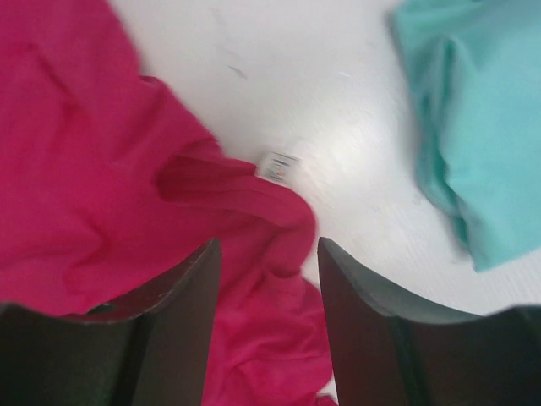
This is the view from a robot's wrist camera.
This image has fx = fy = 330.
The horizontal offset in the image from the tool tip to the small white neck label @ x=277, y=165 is 0.6 cm right.
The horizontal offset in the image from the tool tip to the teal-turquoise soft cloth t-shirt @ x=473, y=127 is 13.4 cm right.
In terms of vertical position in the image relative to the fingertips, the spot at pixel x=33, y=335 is further down.
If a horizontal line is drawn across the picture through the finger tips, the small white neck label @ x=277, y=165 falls above it.
